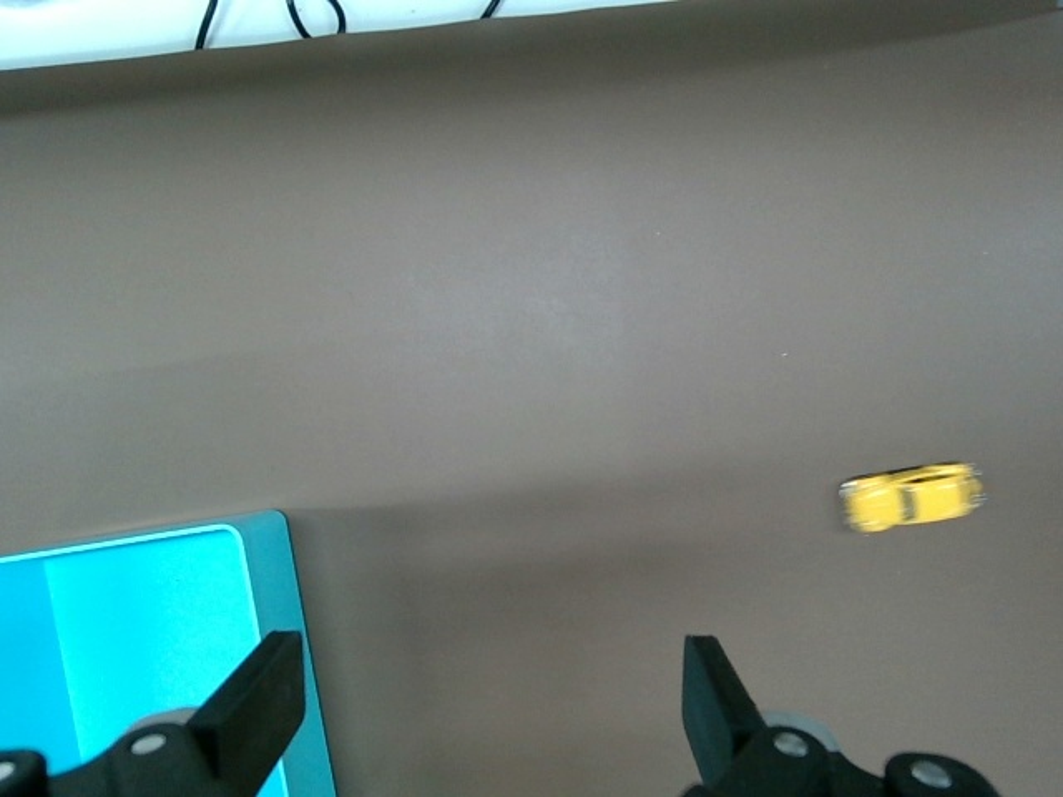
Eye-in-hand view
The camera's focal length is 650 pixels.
The yellow beetle car is placed, relative to the teal bin @ (123, 630), to the right in this shot.
Along the image's vertical axis, the teal bin @ (123, 630) is displaced from the yellow beetle car in this direction: down.
